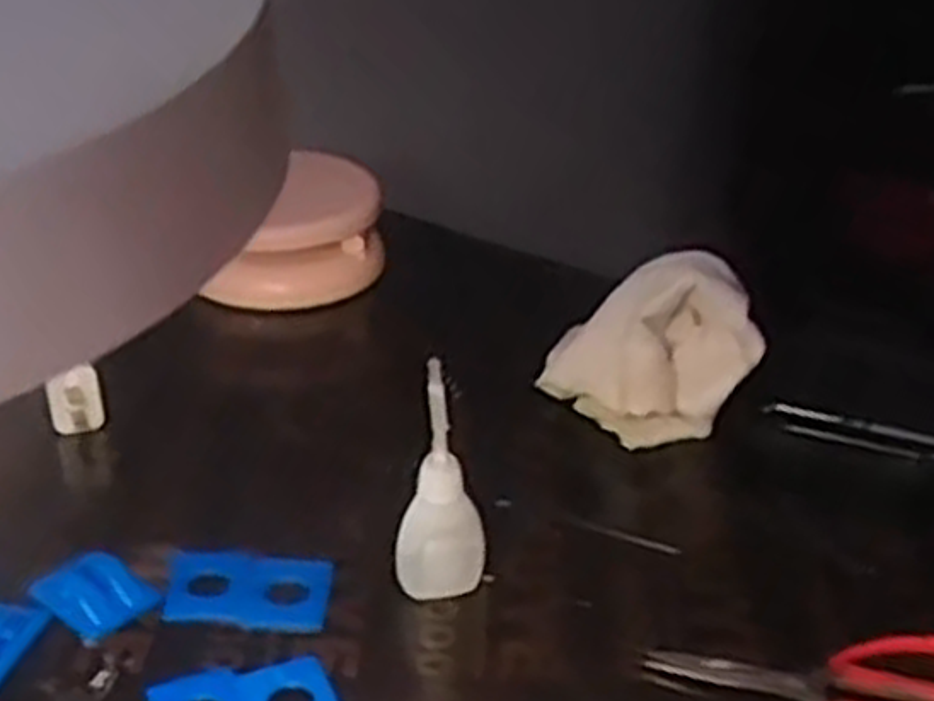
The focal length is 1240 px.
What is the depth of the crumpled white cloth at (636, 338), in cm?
62.3
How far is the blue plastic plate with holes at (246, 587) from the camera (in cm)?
52.1
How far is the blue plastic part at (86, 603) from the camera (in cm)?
50.3
